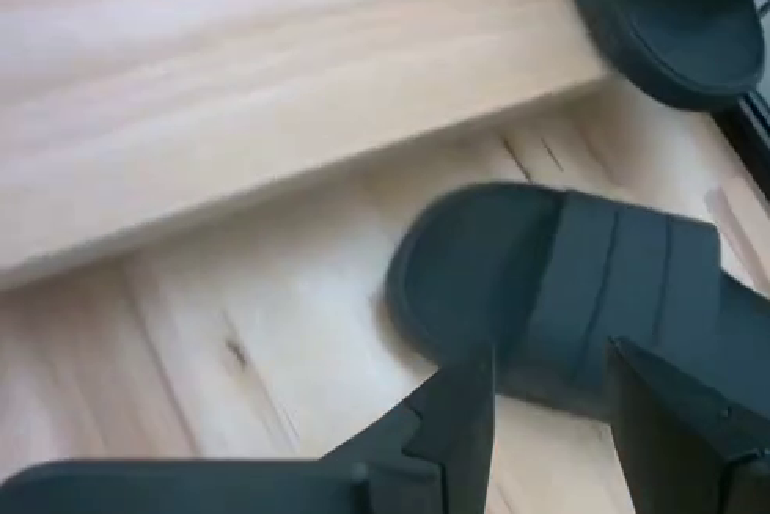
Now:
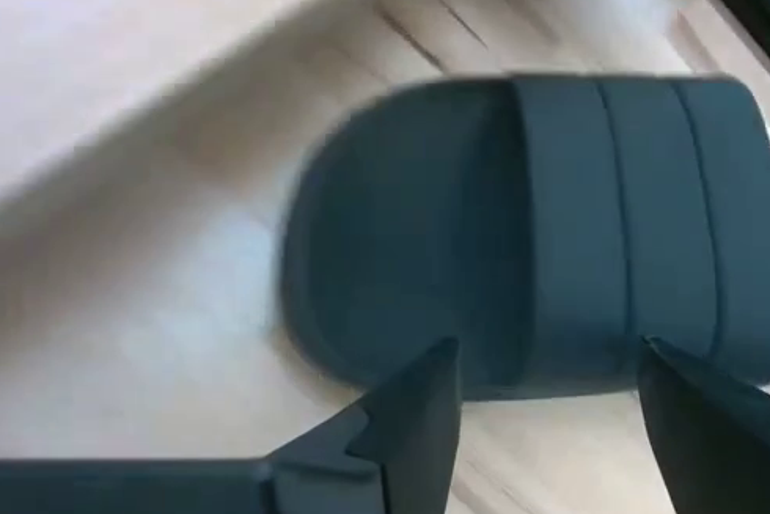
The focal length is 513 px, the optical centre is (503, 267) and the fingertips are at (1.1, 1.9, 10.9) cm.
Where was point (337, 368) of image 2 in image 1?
[410, 330]
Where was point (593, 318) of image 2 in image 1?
[562, 339]
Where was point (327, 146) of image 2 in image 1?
[440, 203]
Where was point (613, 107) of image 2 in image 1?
[620, 223]
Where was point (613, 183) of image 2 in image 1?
[603, 262]
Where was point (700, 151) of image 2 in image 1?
[668, 261]
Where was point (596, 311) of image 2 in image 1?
[565, 337]
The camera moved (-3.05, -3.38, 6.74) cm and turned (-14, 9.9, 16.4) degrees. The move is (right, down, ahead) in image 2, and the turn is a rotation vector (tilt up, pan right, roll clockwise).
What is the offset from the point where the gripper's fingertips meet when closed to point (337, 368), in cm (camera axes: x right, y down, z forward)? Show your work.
Same point in image 1: (410, 330)
Lens distortion: small
Corrected for the turn = (410, 330) rotated by (14, -9.9, -16.4) degrees = (321, 243)
Parallax in y = 243 - 368 = -125 px
Pixels from centre = 243 - 267 = -24 px
Depth = (focal length × move down - pixels from centre × move ahead) / parallax = (513 × (-3.38) - (-24) × 6.74) / (-125) = (-1733.94 - (-161.76)) / (-125) = -1572.18 / (-125) = 12.6 cm
Right of the camera = (x - centre x) × depth / focal length = (337 - 503) × 12.6 / 513 = -4.1 cm
Down from the camera = (y - centre y) × depth / focal length = (368 - 267) × 12.6 / 513 = 2.5 cm
Offset = (right, down, depth) - fingertips = (-4.1, 2.5, 12.6) - (1.1, 1.9, 10.9) = (-5.2, 0.6, 1.7) cm
Is that point where the fingertips would close? no
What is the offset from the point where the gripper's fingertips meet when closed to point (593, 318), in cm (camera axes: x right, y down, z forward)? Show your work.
Same point in image 1: (562, 339)
Lens distortion: small
Corrected for the turn = (562, 339) rotated by (14, -9.9, -16.4) degrees = (474, 208)
Parallax in x = 474 - 593 = -119 px
Pixels from centre = 474 - 503 = -29 px
Depth = (focal length × move right - pixels from centre × move ahead) / parallax = (513 × (-3.05) - (-29) × 6.74) / (-119) = (-1564.65 - (-195.46)) / (-119) = -1369.19 / (-119) = 11.5 cm
Right of the camera = (x - centre x) × depth / focal length = (593 - 503) × 11.5 / 513 = 2.0 cm
Down from the camera = (y - centre y) × depth / focal length = (318 - 267) × 11.5 / 513 = 1.1 cm
Offset = (right, down, depth) - fingertips = (2.0, 1.1, 11.5) - (1.1, 1.9, 10.9) = (0.9, -0.8, 0.6) cm
Is that point where the fingertips would close? maybe
